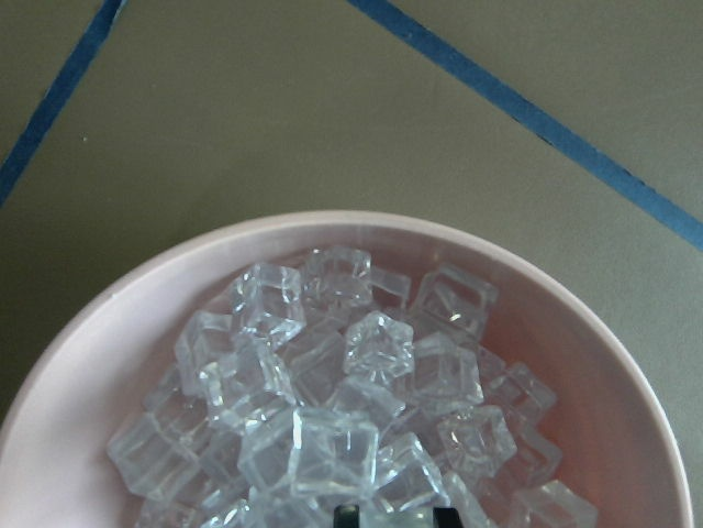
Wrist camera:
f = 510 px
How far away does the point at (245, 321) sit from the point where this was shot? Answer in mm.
179 mm.
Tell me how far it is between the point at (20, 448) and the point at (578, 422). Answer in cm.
17.9 cm.
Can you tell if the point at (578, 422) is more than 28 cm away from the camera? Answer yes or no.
No.
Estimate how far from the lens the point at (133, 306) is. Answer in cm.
14.7 cm.
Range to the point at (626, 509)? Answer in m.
0.163 m.
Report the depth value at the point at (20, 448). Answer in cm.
14.5 cm.
